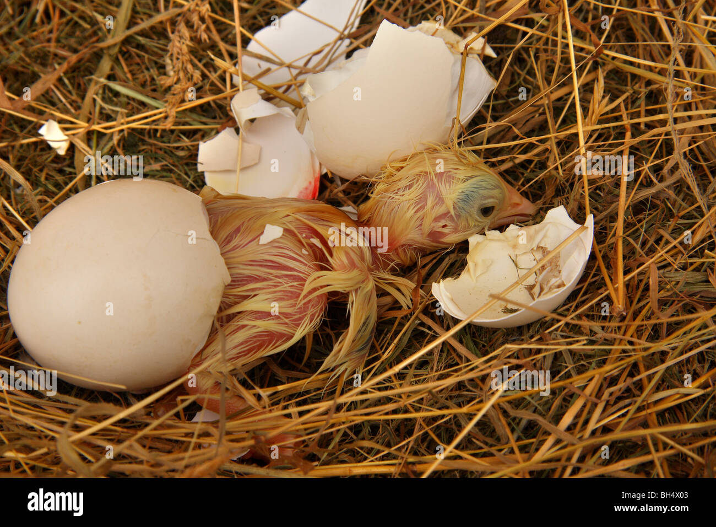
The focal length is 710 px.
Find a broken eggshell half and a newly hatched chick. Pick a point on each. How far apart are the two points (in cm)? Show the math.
Broken eggshell half: pixel (389, 100), depth ≈ 14.3 cm
Newly hatched chick: pixel (329, 266), depth ≈ 14.7 cm
Gap in the image plane ≈ 3.5 cm
Depth gap = 14.7 - 14.3 = 0.4 cm
Straight-line distance = √(gap in the image plane² + depth gap²) = √(3.5² + 0.4²) = 3.5 cm
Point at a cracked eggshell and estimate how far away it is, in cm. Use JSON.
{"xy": [117, 285], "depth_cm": 12.8}
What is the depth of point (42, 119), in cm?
17.8
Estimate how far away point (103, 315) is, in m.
0.128
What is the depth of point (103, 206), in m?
0.134
